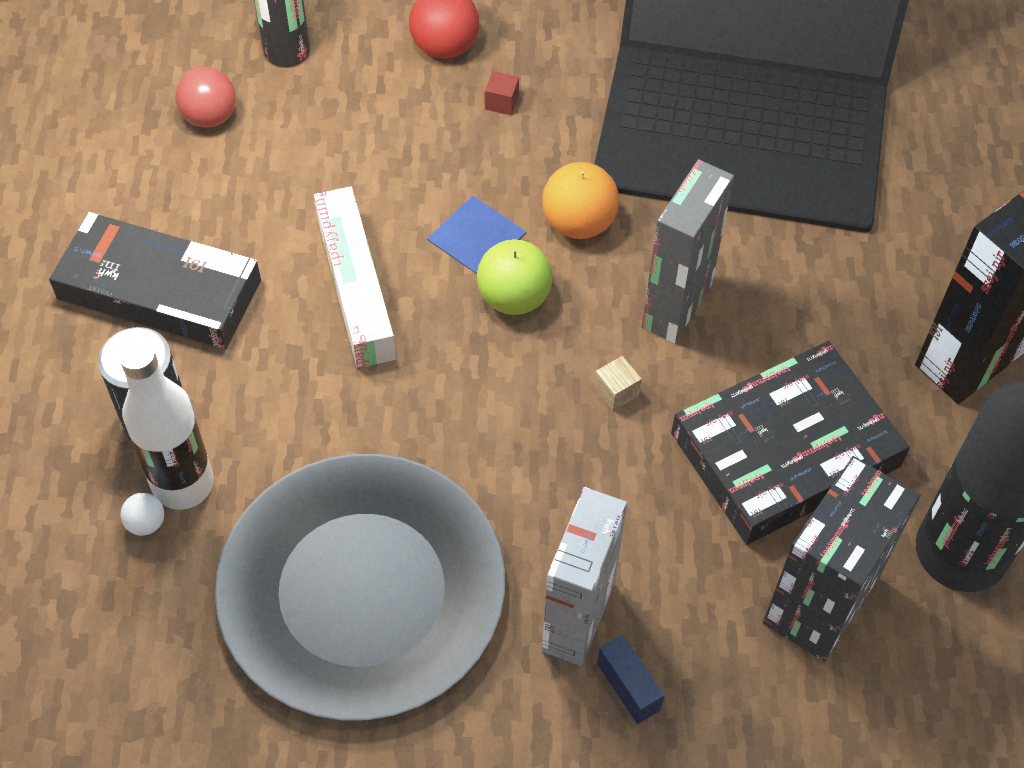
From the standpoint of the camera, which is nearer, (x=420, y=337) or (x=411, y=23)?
(x=420, y=337)

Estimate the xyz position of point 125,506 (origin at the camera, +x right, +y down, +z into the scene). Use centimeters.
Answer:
(-35.8, 11.4, 148.1)

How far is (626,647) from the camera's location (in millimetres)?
1410

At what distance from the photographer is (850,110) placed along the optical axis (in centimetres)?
176.7

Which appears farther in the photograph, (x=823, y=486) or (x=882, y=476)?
(x=823, y=486)

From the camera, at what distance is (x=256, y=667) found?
1420mm

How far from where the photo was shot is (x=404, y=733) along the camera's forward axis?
55.45 inches

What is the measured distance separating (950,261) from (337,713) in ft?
2.599

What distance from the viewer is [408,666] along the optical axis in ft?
4.697

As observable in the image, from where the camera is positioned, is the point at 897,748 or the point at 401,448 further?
the point at 401,448

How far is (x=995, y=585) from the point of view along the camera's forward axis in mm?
1487

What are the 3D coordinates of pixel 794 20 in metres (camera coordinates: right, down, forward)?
(0.311, -0.400, 1.757)

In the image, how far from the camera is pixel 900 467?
1.550 metres

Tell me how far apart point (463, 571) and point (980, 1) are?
3.097 ft

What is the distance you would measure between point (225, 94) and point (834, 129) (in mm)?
663

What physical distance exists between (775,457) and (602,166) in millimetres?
401

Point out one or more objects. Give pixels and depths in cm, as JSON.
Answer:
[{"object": "block", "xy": [630, 679], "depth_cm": 139.5}, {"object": "cube", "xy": [617, 383], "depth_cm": 155.9}]

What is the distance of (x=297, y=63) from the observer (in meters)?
1.804
